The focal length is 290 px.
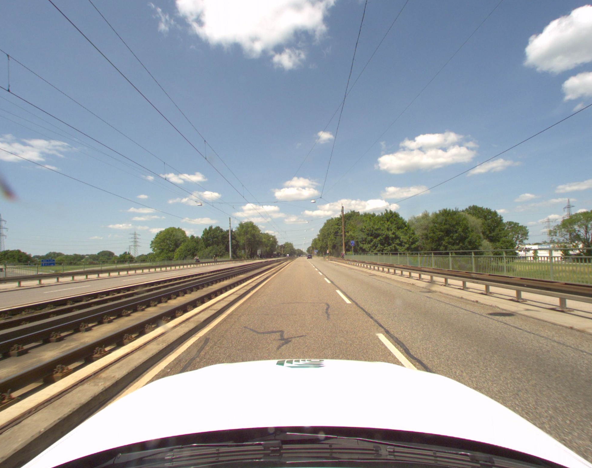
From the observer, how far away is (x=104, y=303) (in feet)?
29.7

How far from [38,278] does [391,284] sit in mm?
21042

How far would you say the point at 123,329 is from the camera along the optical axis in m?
6.06

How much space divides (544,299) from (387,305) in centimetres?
432

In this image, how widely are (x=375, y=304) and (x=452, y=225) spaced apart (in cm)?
6561

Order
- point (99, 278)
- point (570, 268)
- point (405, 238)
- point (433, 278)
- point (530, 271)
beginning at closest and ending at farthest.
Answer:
point (570, 268) < point (530, 271) < point (433, 278) < point (99, 278) < point (405, 238)

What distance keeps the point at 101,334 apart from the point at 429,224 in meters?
83.4

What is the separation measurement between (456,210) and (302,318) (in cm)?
7443

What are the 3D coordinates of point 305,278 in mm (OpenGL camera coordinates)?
(557, -2617, -17314)

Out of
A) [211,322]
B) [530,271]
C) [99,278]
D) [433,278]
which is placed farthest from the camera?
[99,278]

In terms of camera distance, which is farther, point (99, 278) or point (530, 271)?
point (99, 278)

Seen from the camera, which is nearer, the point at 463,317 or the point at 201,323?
the point at 201,323

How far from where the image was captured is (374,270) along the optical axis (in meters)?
23.0

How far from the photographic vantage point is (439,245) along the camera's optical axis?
66.6m

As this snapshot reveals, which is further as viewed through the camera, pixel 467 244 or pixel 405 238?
pixel 467 244

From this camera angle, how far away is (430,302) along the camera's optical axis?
8.42m

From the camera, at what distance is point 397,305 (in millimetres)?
7913

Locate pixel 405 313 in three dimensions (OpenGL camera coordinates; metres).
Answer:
(2.66, -1.89, -6.98)

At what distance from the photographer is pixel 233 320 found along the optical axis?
661 centimetres

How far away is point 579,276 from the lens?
9674 millimetres

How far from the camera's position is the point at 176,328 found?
5.31 metres

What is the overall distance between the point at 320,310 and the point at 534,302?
18.5 feet

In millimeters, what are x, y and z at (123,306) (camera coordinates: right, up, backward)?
(-5102, -2110, -8566)
